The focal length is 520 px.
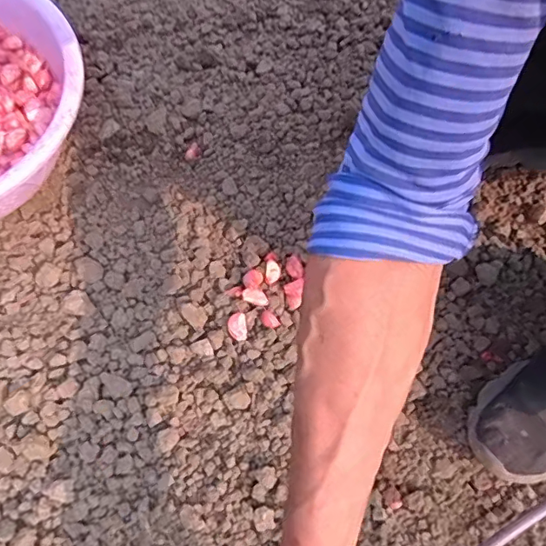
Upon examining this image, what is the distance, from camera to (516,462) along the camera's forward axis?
49.2cm

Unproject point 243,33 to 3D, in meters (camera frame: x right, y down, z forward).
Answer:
(-0.044, -0.361, 0.786)

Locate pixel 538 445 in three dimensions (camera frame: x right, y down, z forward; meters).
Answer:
(0.253, 0.165, 0.497)

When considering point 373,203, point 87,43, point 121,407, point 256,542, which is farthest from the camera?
point 87,43

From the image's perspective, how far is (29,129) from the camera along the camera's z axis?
24.28 inches

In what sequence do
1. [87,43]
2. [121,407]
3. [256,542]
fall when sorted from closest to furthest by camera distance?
[256,542] → [121,407] → [87,43]

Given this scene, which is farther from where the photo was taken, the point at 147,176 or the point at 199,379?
the point at 147,176

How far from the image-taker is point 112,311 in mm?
593

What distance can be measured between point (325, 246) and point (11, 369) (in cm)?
42.9

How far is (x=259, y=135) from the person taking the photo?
700mm

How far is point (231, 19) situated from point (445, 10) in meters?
0.627

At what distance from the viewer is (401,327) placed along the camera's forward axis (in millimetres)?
318

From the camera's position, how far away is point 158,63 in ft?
2.455

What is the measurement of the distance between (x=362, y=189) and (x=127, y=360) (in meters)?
0.372

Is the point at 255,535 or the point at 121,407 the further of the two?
the point at 121,407

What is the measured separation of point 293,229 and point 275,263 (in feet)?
0.203

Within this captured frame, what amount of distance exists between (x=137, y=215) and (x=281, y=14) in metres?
0.399

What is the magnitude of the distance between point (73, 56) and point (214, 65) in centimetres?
21.2

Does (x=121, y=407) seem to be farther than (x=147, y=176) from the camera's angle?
No

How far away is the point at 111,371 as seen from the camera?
57.1cm

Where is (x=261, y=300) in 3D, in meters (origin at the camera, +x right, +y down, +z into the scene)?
(-0.013, 0.031, 0.591)

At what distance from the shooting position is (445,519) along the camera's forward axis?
517 mm

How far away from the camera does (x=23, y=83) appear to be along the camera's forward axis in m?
0.662
